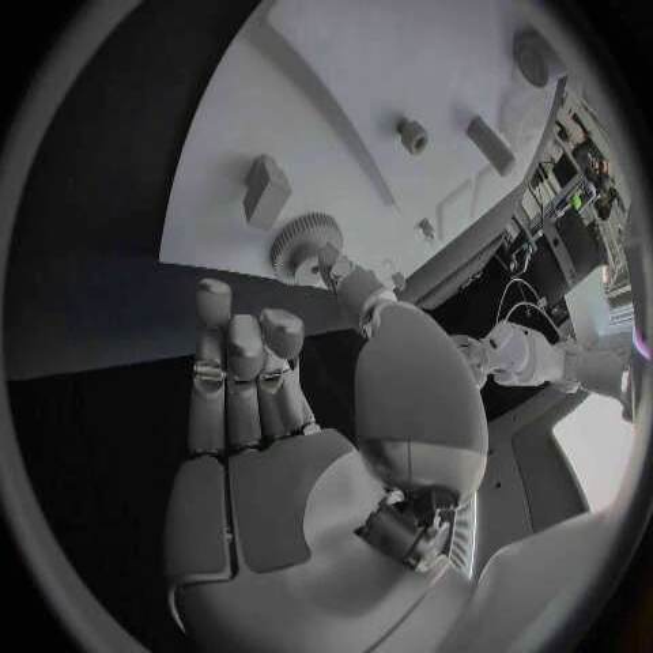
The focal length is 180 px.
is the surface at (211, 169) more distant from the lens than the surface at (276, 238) No
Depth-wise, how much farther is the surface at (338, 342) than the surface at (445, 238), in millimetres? 969 mm
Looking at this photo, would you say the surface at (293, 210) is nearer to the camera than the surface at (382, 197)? Yes
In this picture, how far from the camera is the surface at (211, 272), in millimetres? 127 mm
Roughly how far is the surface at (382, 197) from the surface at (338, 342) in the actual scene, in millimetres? 1112 mm
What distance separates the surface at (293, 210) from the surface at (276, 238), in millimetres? 21 mm
